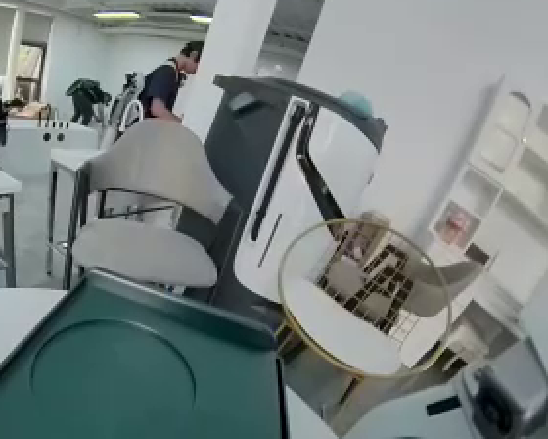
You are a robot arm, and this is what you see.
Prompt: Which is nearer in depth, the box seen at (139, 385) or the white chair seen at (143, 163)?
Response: the box

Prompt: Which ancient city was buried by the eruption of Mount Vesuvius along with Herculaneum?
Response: Pompeii was buried by the eruption in 79 AD.

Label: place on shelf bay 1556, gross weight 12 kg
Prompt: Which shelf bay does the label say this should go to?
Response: Shelf bay 1556

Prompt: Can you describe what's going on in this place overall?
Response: This is a bright indoor room with white walls, seen at a tilt, with light upholstered chairs, tables and a large white and dark grey machine or cabinet. A green tray sits in the foreground, and shelves line the wall on the right. In the background, a person in a dark top is looking down.

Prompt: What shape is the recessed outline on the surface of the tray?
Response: A circle

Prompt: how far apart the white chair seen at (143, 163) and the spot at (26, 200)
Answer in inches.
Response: 85 inches

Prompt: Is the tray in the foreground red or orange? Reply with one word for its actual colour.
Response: Green

